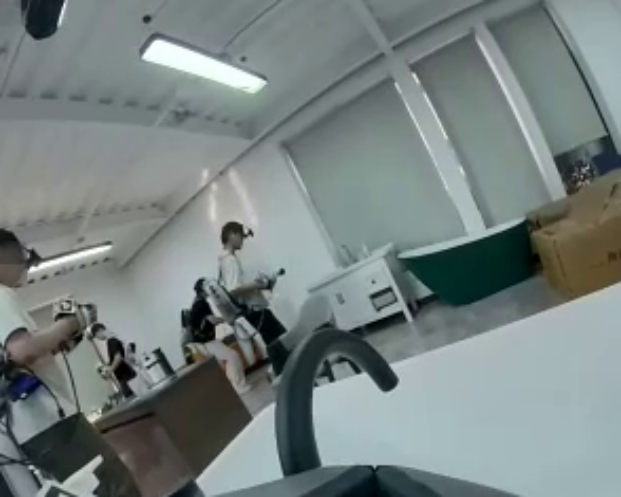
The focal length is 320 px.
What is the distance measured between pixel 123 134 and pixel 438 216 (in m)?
3.21

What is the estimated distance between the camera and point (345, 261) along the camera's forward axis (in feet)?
12.96

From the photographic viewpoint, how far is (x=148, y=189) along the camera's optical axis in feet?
14.36

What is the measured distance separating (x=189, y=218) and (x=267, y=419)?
4521mm

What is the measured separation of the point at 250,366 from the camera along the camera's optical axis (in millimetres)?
4480

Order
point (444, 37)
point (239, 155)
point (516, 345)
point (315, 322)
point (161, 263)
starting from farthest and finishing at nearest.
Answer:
1. point (161, 263)
2. point (239, 155)
3. point (444, 37)
4. point (315, 322)
5. point (516, 345)

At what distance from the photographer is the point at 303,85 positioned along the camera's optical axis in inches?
143.68

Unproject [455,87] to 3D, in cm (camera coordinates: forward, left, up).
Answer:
(318.7, -148.2, 179.9)

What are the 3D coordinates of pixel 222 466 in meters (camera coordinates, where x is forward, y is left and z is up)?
(0.735, 0.256, -0.563)

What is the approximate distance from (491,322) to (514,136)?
2112 mm

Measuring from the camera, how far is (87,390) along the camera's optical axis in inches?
182.22

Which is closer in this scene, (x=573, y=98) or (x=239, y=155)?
(x=573, y=98)

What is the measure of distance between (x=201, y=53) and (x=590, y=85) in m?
3.56

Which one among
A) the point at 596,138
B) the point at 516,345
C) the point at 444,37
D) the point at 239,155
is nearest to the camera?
the point at 516,345

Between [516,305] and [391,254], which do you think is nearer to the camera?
[516,305]

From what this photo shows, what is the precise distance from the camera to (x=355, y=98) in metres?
3.70

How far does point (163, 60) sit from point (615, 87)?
3.94 meters

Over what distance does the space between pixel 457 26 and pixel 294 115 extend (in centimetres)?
208.8

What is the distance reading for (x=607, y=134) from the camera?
8.137 ft

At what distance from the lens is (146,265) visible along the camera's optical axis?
18.254 ft

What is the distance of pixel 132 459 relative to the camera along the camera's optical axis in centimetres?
151.4

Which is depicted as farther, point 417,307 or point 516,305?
point 417,307

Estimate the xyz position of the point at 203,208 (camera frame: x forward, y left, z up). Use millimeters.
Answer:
(4825, 1569, 609)
